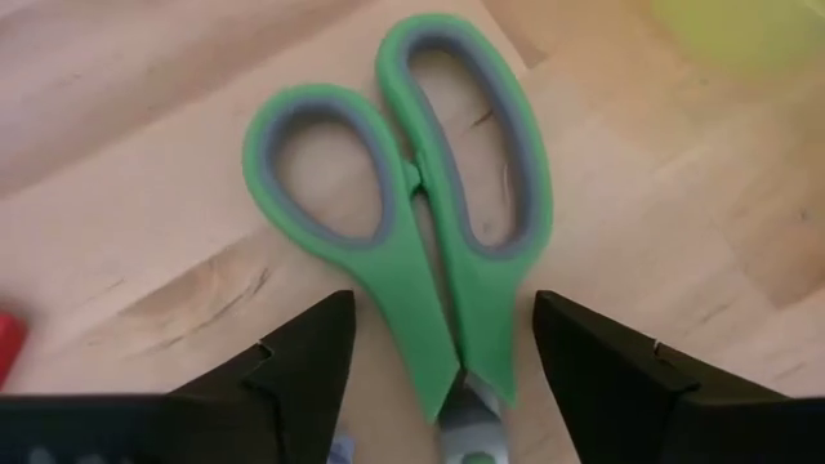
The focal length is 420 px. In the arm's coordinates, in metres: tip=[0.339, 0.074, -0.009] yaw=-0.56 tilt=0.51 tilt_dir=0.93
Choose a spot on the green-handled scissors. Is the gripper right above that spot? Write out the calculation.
Green-handled scissors: at (382, 258)
Where the gripper would land: (450, 305)
Gap right in the image ~ -0.018 m
Gap up in the image ~ 0.012 m
Image right, in the arm's axes = (cos(yaw), sin(yaw)) = (cos(-0.56), sin(-0.56)) = (0.847, -0.531)
Image up, in the arm's axes = (-sin(yaw), cos(yaw)) = (0.531, 0.847)
Move = gap right * image right + gap up * image up = -0.018 * (0.847, -0.531) + 0.012 * (0.531, 0.847) = (-0.009, 0.020) m
Goal = tip + move = (0.339, 0.074) + (-0.009, 0.020) = (0.330, 0.094) m
Length of the move = sqrt((-0.009)**2 + 0.020**2) = 0.022 m
Lined up (within 0.02 m)? 0.022 >= 0.02, so no
